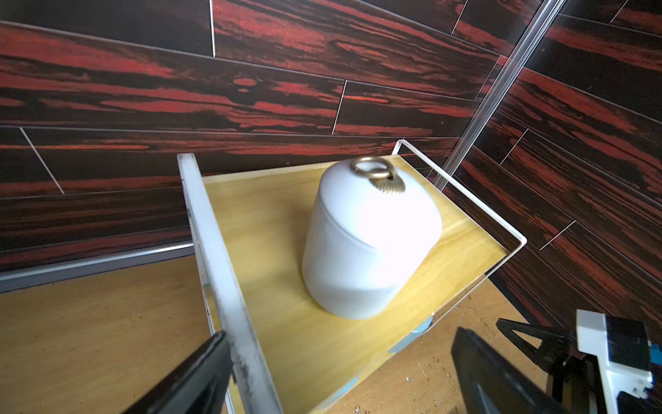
**Question:** How far vertically does the gripped white canister sit from the gripper's forward line, in the gripper's own frame?
**Answer:** up by 3.3cm

**Question:** how much do we shift the wrist sideways to center the fingers on the gripped white canister
**Answer:** right by 1.8cm

